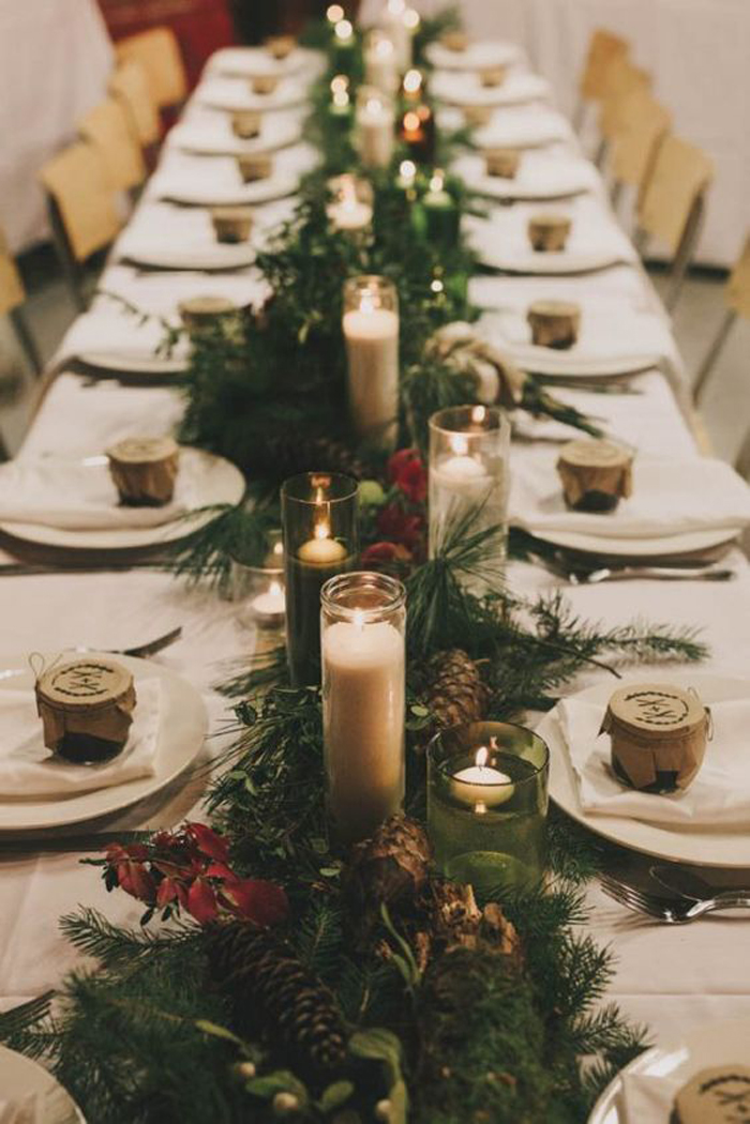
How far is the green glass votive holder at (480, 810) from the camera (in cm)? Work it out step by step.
Opposite edges: (487, 721), (487, 898)
Actual span: about 11.5 cm
Span in the image = 898 - 721 = 177 px
Focal length: about 1370 px
Depth = focal length * actual span / span in the image = 1370 * 11.5 / 177 = 89.0 cm
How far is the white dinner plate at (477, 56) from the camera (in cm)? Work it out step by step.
Opposite edges: (428, 58), (524, 55)
Actual span: about 28.6 cm
Span in the image = sqrt((524 - 428)^2 + (58 - 55)^2) = 96 px
Depth = focal length * actual span / span in the image = 1370 * 28.6 / 96 = 408.1 cm
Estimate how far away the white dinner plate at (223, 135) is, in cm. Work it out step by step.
Opposite edges: (171, 133), (301, 133)
Actual span: about 31.2 cm
Span in the image = 301 - 171 = 130 px
Depth = focal length * actual span / span in the image = 1370 * 31.2 / 130 = 328.8 cm
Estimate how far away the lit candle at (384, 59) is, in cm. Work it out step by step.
Opposite edges: (379, 32), (384, 94)
Actual span: about 14.8 cm
Span in the image = sqrt((384 - 379)^2 + (94 - 32)^2) = 62 px
Depth = focal length * actual span / span in the image = 1370 * 14.8 / 62 = 327.0 cm
